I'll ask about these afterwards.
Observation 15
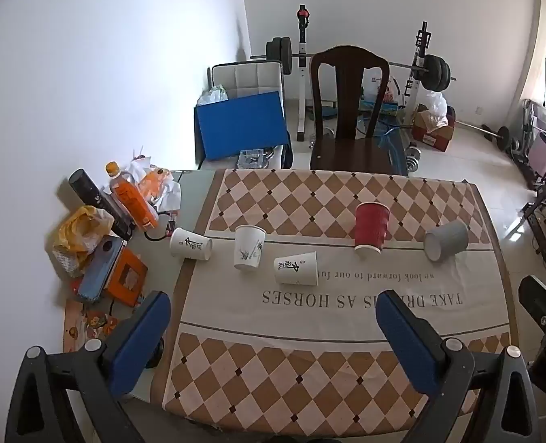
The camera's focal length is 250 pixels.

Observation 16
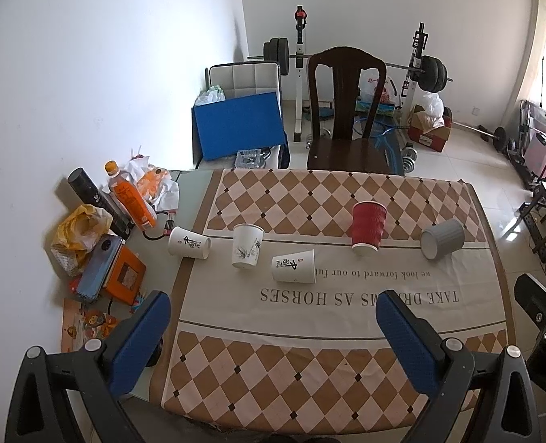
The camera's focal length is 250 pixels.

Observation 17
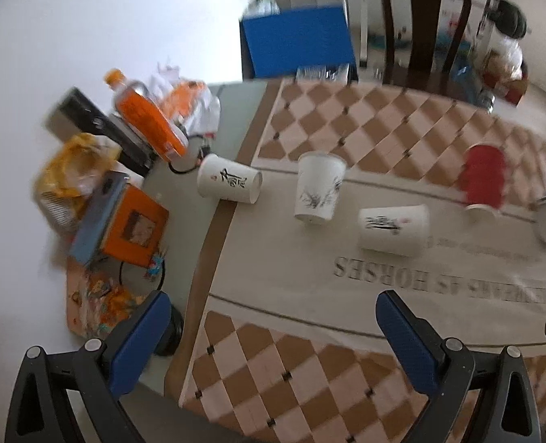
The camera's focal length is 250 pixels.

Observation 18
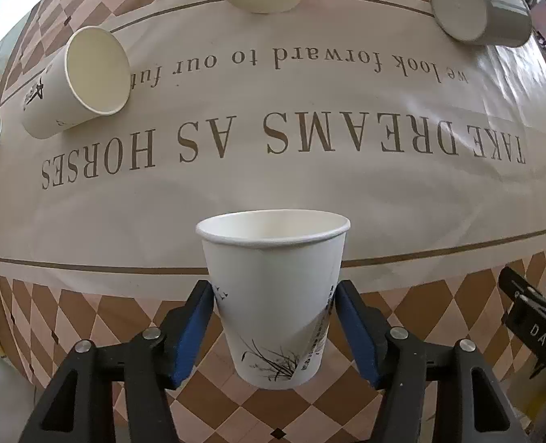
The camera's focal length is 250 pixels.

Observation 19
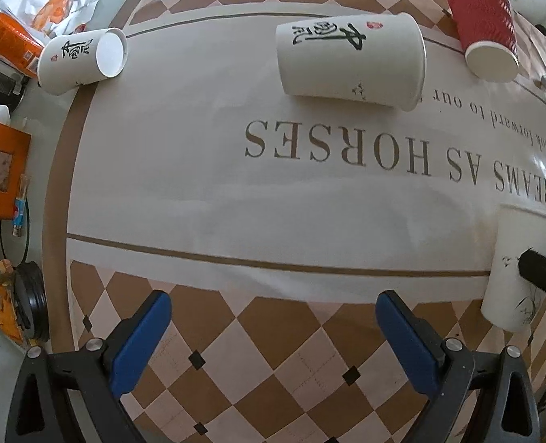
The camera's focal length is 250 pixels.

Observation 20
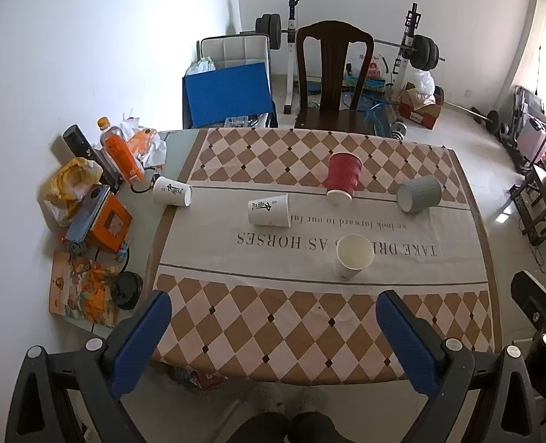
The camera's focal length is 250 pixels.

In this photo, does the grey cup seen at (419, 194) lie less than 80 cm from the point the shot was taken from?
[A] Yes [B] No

A

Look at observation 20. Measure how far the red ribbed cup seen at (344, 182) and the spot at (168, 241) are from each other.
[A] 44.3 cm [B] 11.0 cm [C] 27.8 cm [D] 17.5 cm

A

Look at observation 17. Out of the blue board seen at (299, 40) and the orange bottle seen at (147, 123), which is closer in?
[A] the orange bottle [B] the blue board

A

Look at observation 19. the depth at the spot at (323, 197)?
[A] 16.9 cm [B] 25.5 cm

A

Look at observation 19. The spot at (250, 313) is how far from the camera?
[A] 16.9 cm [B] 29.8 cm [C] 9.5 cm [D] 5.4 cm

A

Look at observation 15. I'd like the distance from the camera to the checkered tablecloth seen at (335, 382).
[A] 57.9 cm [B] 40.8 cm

B

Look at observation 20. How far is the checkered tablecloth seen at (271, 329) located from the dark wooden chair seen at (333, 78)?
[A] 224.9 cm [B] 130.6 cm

B

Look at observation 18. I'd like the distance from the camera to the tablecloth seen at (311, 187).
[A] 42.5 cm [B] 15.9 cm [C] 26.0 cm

B

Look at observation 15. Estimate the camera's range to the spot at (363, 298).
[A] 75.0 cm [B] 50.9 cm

B

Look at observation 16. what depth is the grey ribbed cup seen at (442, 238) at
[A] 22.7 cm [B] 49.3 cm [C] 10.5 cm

B

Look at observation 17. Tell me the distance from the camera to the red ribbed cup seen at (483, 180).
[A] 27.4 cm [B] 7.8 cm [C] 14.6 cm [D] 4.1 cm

A

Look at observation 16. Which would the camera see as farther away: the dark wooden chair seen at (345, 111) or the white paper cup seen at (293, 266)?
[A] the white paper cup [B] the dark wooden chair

B

